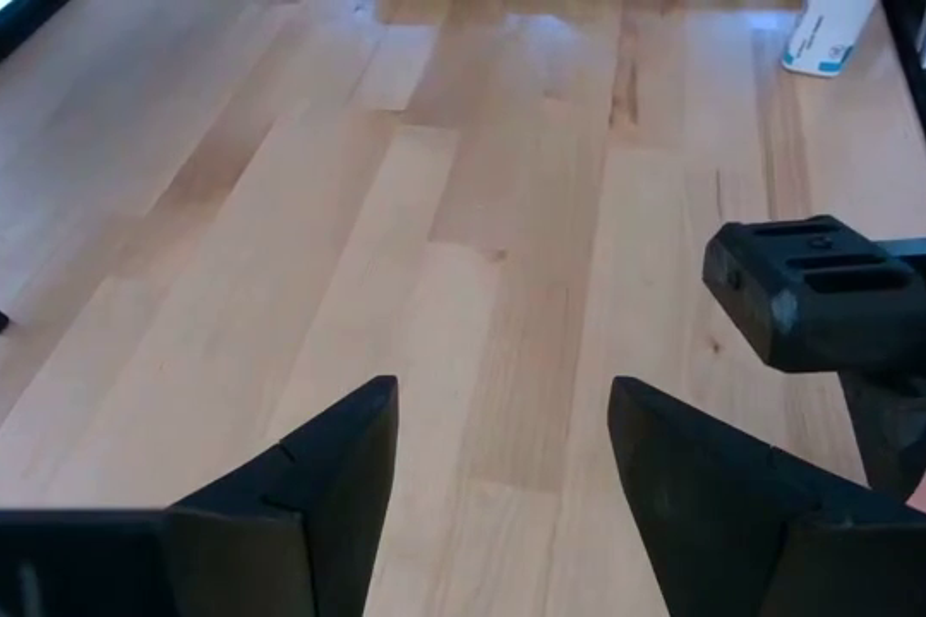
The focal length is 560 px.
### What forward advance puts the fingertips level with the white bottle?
0.298 metres.

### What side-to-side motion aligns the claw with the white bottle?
Right by 0.226 metres.

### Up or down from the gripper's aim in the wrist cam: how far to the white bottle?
Up by 0.109 metres.

